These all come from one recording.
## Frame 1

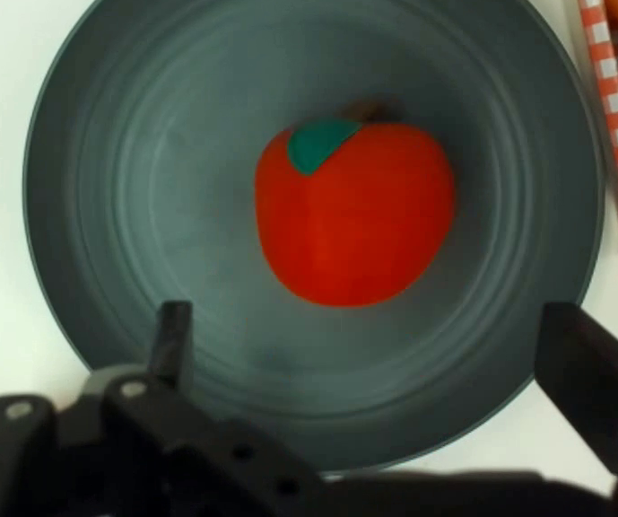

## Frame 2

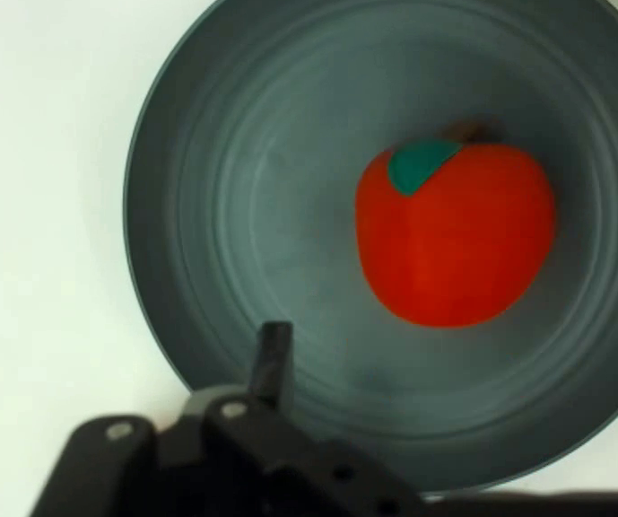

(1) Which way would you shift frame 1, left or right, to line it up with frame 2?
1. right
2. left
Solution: 1.
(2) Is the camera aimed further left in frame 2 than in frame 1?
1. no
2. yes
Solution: 2.
